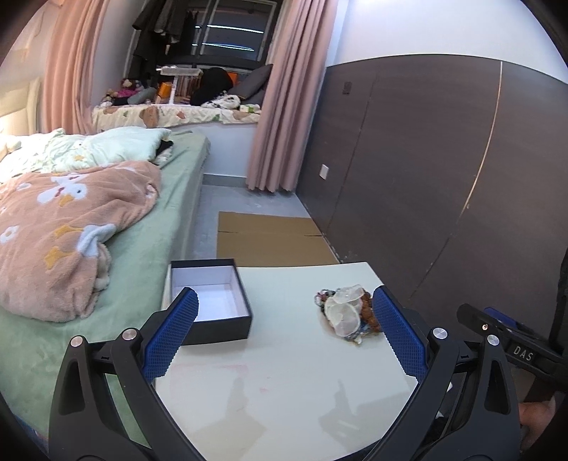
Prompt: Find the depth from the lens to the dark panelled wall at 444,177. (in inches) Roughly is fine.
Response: 24

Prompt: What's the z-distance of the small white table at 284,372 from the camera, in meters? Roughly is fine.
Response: 0.25

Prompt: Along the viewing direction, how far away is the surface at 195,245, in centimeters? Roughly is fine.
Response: 111

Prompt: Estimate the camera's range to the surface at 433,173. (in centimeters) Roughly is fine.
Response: 66

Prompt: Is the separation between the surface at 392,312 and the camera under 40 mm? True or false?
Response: False

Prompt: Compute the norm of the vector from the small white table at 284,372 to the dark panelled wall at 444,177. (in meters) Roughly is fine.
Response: 0.77

